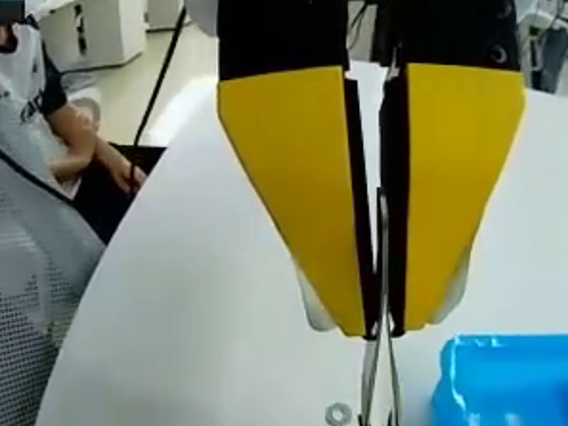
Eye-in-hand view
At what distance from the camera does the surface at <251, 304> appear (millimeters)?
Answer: About 274 mm.
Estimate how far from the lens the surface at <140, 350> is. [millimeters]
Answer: About 248 mm.
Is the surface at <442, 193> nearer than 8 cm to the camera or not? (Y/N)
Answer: Y.
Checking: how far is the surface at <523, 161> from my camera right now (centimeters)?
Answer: About 41.9 cm.
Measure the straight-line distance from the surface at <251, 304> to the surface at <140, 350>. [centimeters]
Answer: About 8.4 cm.
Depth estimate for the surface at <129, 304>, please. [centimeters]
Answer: About 27.7 cm.
